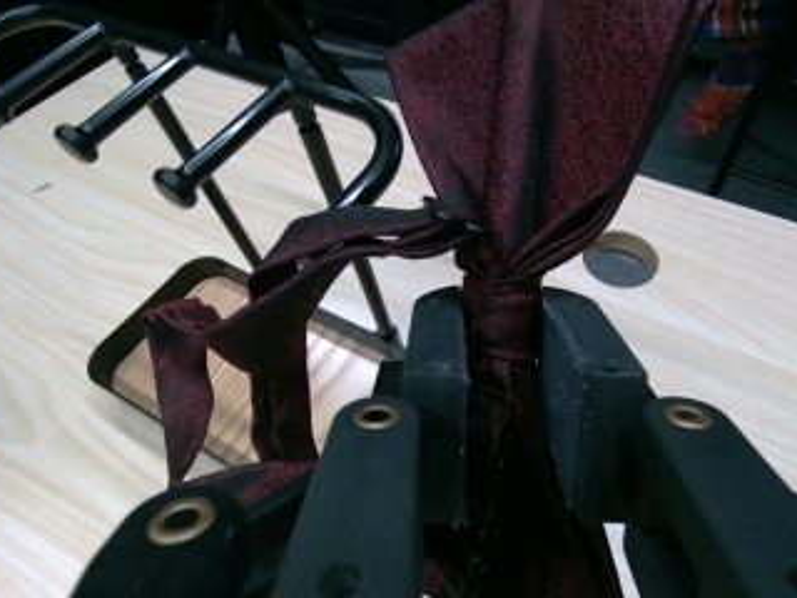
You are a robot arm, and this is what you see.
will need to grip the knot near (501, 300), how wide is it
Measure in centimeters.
1.3 cm.

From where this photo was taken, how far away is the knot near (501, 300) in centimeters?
9.5 cm.

